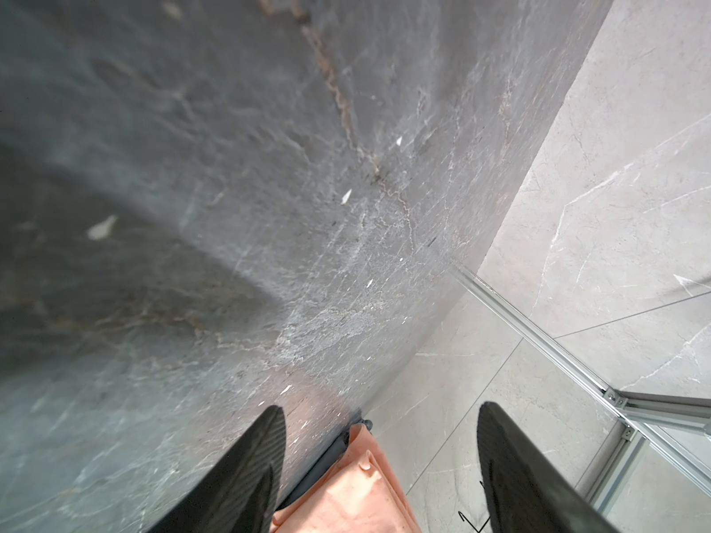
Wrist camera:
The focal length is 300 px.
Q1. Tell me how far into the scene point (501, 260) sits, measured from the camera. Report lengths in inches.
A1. 23.5 inches

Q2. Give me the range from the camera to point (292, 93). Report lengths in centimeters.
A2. 5.7 centimeters

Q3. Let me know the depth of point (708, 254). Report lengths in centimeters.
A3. 26.2 centimeters

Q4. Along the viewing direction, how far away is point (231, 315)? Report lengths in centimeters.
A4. 8.8 centimeters

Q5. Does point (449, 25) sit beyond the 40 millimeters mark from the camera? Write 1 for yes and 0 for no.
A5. 1

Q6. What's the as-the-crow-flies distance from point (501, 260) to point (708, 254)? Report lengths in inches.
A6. 13.3 inches

